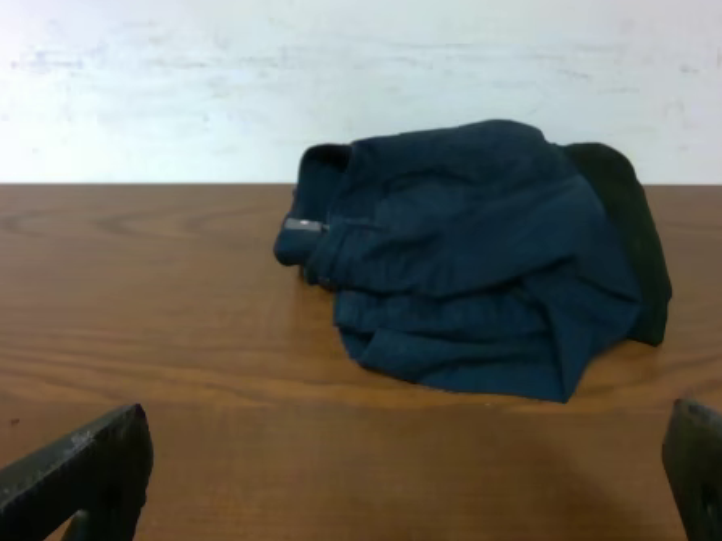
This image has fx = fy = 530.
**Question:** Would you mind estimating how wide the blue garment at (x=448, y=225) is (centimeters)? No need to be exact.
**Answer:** 26

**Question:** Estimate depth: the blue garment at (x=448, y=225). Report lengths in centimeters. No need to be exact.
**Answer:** 40

